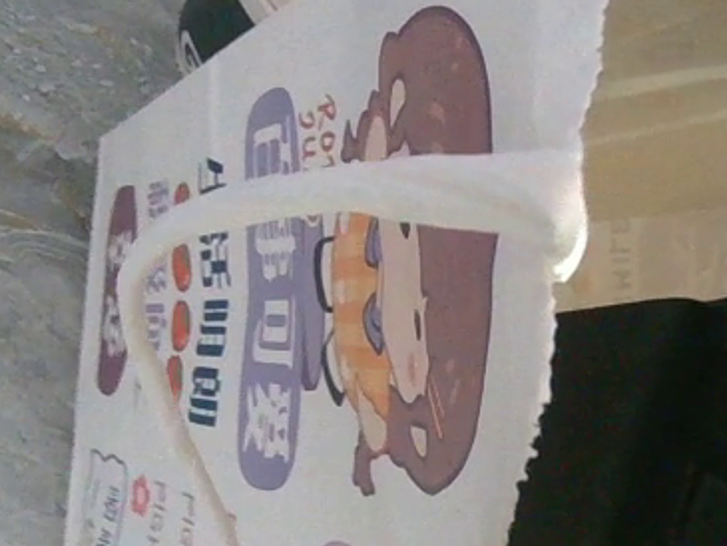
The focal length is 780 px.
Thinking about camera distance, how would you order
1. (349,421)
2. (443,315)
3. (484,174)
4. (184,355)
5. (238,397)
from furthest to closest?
1. (184,355)
2. (238,397)
3. (349,421)
4. (443,315)
5. (484,174)

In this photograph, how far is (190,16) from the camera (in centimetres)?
32.5

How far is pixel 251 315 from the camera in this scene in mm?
171

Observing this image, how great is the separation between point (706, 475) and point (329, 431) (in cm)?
6.6

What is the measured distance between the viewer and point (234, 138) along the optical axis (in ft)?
0.58

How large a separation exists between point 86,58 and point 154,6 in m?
0.04

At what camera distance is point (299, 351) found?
5.98 inches

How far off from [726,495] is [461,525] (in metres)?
0.04

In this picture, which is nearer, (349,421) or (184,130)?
(349,421)

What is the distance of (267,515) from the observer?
161 millimetres

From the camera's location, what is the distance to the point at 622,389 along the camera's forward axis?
0.11 meters

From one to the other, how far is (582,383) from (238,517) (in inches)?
3.53

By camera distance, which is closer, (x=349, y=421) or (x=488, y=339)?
(x=488, y=339)

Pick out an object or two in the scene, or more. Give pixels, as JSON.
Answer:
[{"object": "white string handle", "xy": [421, 202]}]

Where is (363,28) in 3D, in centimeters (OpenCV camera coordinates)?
(0.0, -3.8, 12.6)

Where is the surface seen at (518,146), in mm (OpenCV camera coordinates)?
(18, -15, 90)

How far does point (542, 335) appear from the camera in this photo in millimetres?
83

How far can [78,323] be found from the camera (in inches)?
12.81
